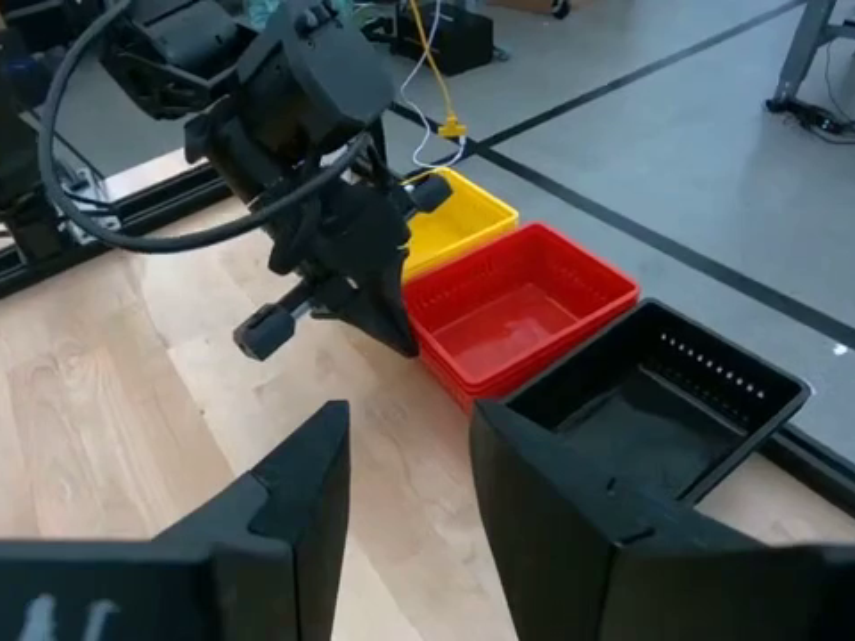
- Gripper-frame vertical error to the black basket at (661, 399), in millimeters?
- down 137 mm
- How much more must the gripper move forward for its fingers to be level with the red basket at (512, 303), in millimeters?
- 379 mm
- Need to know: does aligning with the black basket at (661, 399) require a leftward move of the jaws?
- no
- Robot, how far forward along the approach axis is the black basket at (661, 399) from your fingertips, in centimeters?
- 26.7 cm
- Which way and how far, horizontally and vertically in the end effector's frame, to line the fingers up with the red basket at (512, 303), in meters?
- right 0.126 m, down 0.102 m
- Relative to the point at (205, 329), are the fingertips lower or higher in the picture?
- lower
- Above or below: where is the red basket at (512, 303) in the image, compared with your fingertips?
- above
